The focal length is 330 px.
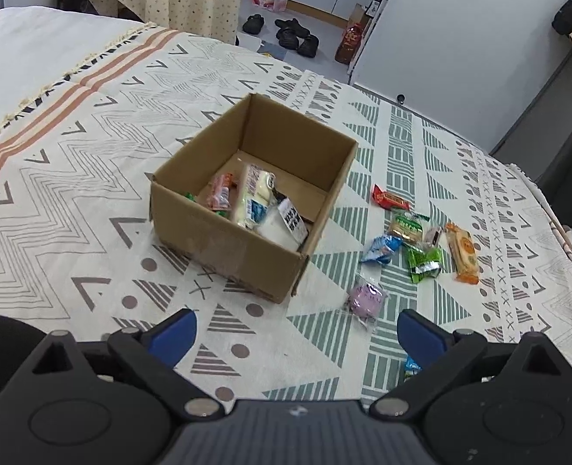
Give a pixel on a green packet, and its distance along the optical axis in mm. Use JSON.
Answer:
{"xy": [424, 262], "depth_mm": 385}

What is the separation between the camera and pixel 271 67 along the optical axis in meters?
0.637

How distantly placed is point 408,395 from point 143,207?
0.348 meters

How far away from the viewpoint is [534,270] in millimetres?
482

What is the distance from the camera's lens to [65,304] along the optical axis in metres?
0.261

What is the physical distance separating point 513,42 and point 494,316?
4.843 feet

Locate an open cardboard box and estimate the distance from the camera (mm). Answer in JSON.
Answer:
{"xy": [230, 244], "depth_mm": 266}

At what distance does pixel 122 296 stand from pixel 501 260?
0.570m

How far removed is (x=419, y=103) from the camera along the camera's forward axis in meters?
1.535

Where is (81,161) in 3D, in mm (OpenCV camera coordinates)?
(-273, -94, 361)

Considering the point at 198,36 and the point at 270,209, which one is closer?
the point at 270,209

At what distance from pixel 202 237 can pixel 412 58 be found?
156.7 cm

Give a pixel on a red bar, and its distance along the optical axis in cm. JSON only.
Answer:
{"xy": [390, 199], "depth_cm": 45.5}

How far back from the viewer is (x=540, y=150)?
1.152 m

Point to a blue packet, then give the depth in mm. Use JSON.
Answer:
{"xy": [381, 248], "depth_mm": 376}

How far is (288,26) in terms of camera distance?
177.6cm

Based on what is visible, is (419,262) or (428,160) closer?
(419,262)

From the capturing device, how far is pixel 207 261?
0.302 meters

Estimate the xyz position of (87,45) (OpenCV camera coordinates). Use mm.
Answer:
(-447, -415, 529)

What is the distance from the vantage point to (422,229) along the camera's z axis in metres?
0.452

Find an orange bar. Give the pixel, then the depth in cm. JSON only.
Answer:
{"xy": [462, 252], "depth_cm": 42.7}

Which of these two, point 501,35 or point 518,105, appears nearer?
point 501,35
